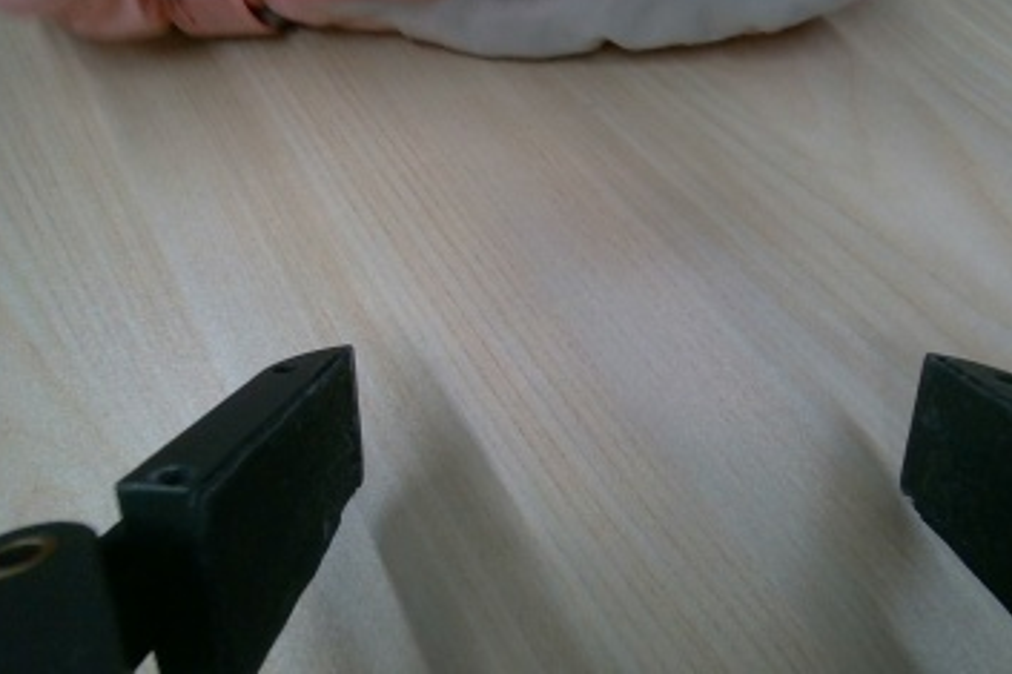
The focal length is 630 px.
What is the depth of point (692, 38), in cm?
14.3
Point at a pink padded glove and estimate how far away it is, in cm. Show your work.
Position in the image: (488, 21)
Opposite edges: (55, 21), (801, 21)
Apparent size = 801 - 55 = 746 px
True size ≈ 17.0 cm
Distance = focal length × true size / apparent size = 630 × 17.0 / 746 = 14.4 cm
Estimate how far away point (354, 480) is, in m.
0.09
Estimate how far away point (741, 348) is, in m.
0.12
